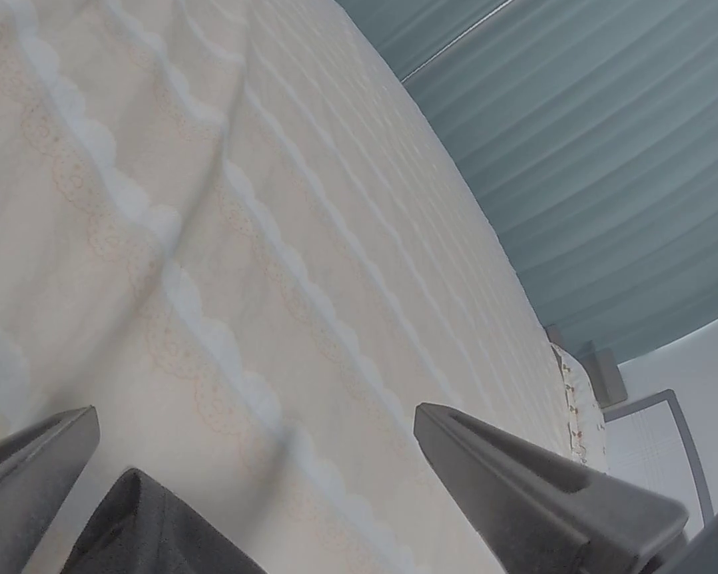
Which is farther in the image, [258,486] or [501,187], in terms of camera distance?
[501,187]

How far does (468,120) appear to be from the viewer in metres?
1.349

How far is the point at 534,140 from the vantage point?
4.350 feet

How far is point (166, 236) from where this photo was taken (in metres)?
0.124

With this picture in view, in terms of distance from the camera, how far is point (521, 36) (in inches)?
44.90

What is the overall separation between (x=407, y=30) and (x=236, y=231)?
1.479 meters

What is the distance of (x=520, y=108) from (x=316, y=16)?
1.046 meters

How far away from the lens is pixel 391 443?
21.6 cm

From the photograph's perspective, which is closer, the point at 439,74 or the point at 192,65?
the point at 192,65

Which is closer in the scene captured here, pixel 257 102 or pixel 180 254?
pixel 180 254

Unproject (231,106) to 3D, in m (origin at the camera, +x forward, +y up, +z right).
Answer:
(0.190, 0.115, -0.076)

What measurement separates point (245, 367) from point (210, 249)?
0.056 m

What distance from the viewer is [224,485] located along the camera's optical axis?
0.375 feet

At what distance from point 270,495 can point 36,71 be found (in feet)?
0.699

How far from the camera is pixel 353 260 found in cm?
25.5

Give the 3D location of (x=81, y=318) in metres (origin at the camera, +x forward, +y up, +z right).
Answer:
(0.088, -0.013, -0.088)

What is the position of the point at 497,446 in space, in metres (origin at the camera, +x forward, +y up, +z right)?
(0.079, -0.037, 0.034)

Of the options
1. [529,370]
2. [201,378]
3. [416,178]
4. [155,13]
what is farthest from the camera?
[529,370]

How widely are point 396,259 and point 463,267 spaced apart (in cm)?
25.1

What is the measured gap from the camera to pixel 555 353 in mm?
1402

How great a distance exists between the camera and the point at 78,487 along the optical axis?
0.231 feet

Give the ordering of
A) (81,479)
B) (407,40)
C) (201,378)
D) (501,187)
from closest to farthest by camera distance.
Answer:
(81,479) → (201,378) → (407,40) → (501,187)

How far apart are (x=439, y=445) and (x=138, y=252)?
0.395ft
